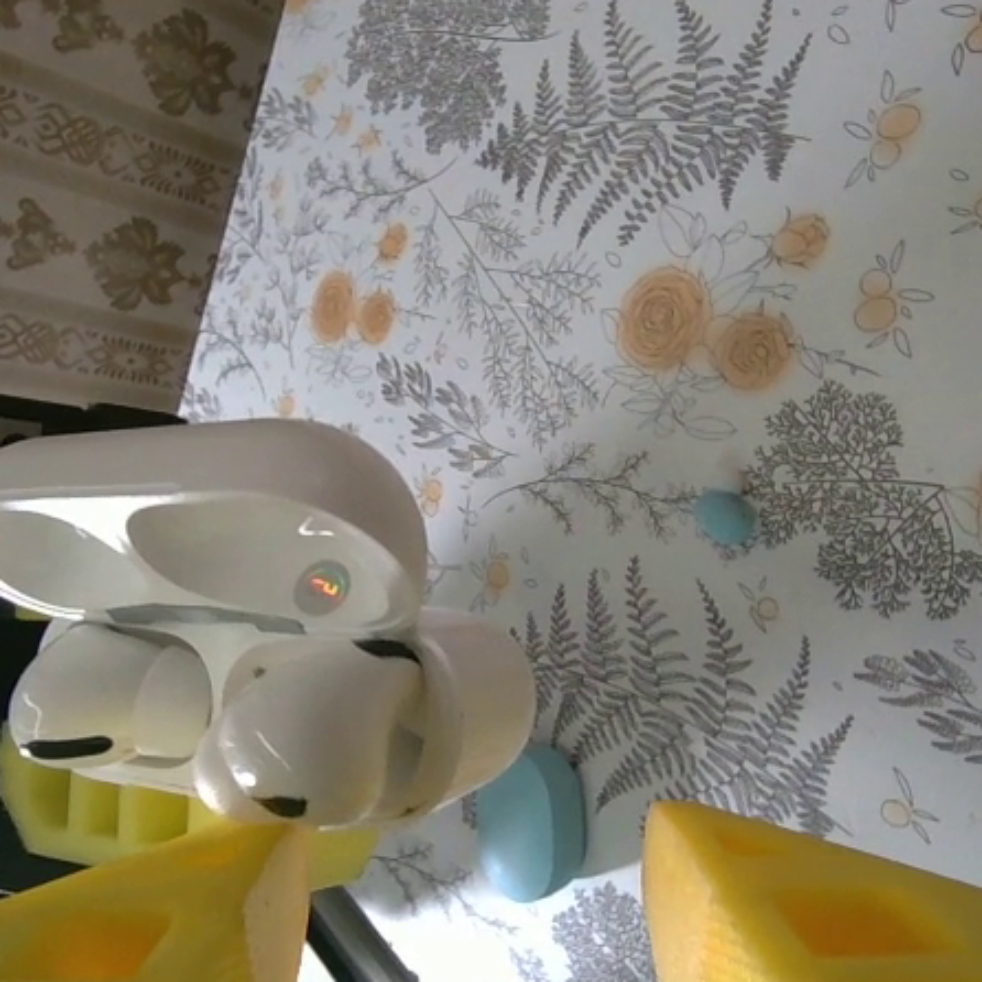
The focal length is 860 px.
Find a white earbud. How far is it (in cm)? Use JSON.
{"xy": [313, 743], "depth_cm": 7.9}
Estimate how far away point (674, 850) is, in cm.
8.0
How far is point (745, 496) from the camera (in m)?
0.303
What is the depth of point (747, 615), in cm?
30.0
